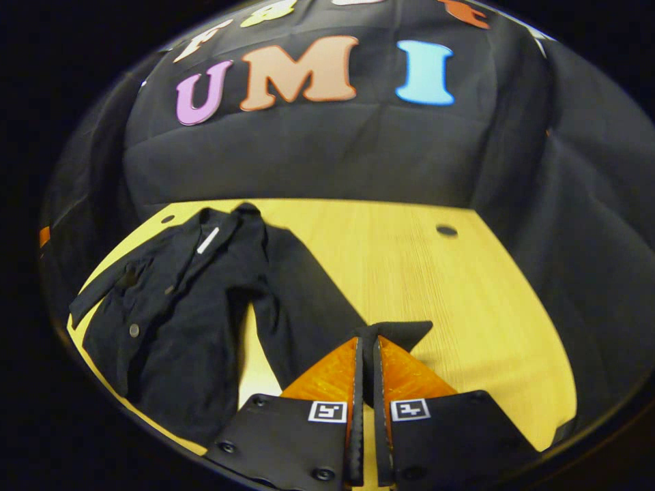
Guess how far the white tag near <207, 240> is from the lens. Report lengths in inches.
17.2 inches
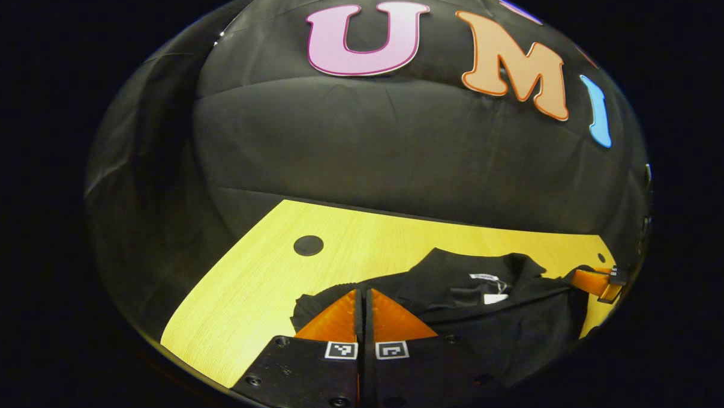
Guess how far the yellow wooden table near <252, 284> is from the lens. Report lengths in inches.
8.5 inches
